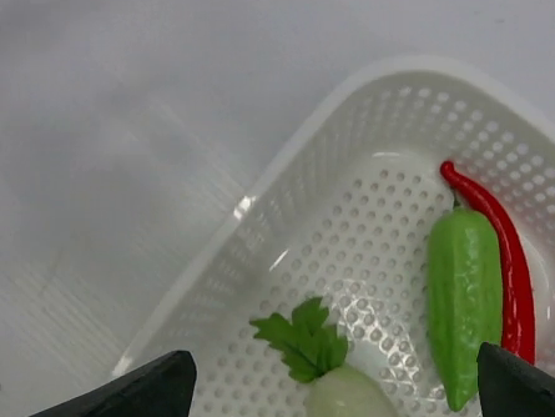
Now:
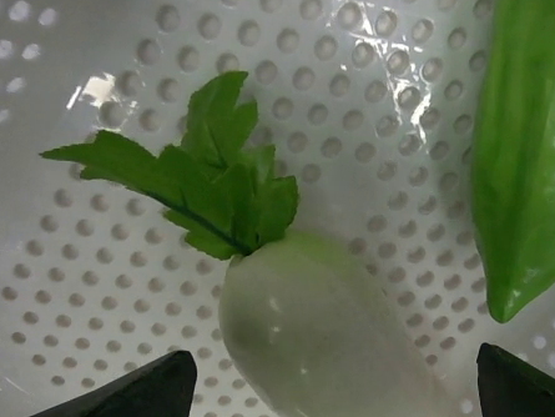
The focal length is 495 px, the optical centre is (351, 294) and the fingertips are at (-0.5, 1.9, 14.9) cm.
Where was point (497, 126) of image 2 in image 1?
[435, 313]
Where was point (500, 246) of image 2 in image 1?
[447, 367]
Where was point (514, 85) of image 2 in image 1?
[436, 298]
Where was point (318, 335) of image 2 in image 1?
[361, 414]
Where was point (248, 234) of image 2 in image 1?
[324, 363]
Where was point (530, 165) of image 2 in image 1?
[451, 326]
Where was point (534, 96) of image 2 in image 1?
[447, 298]
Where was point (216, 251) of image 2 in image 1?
[306, 376]
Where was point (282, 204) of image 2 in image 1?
[341, 346]
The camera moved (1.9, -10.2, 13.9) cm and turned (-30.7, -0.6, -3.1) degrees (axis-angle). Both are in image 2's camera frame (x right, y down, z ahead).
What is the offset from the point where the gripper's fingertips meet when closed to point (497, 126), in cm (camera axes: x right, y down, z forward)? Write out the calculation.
In image 1: (435, 313)
Lens distortion: small
With the camera's turn undone = (435, 313) rotated by (30.7, 0.6, 3.1) degrees = (459, 31)
Shift in y = 31 − 126 = -95 px
Pixels from centre = 31 − 294 = -263 px
Depth = (focal length × move down − pixels from centre × move ahead) / shift = (495 × (-10.2) − (-263) × 13.9) / (-95) = (-5049 − (-3655.7)) / (-95) = -1393.3 / (-95) = 14.7 cm
Right of the camera = (x − centre x) × depth / focal length = (497 − 351) × 14.7 / 495 = 4.3 cm
Down from the camera = (y − centre y) × depth / focal length = (126 − 294) × 14.7 / 495 = -5.0 cm
From the fingertips = (right, down, depth) − fingertips = (4.3, -5.0, 14.7) − (-0.5, 1.9, 14.9) = (4.8, -6.9, -0.2) cm
Between the fingers? no
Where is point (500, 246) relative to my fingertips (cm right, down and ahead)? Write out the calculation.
In image 1: (447, 367)
Lens distortion: small
With the camera's turn undone = (447, 367) rotated by (30.7, 0.6, 3.1) degrees = (462, 97)
Shift in y = 97 − 246 = -149 px
Pixels from centre = 97 − 294 = -197 px
Depth = (focal length × move down − pixels from centre × move ahead) / shift = (495 × (-10.2) − (-197) × 13.9) / (-149) = (-5049 − (-2738.3)) / (-149) = -2310.7 / (-149) = 15.5 cm
Right of the camera = (x − centre x) × depth / focal length = (500 − 351) × 15.5 / 495 = 4.7 cm
Down from the camera = (y − centre y) × depth / focal length = (246 − 294) × 15.5 / 495 = -1.5 cm
From the fingertips = (right, down, depth) − fingertips = (4.7, -1.5, 15.5) − (-0.5, 1.9, 14.9) = (5.2, -3.4, 0.6) cm
Between the fingers? no
